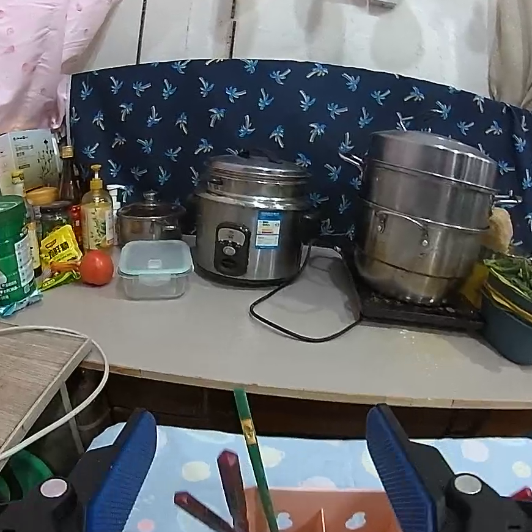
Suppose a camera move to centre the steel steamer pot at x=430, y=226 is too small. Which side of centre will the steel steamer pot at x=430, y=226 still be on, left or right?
right
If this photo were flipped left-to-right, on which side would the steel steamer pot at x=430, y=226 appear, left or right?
left
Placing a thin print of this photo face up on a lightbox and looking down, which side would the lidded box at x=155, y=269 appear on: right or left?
left
